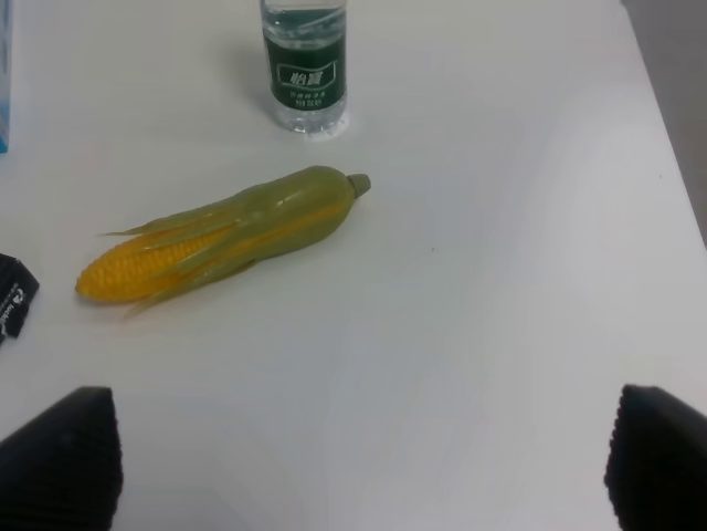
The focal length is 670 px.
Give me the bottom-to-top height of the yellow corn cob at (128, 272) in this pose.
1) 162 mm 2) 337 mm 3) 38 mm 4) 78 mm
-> 3) 38 mm
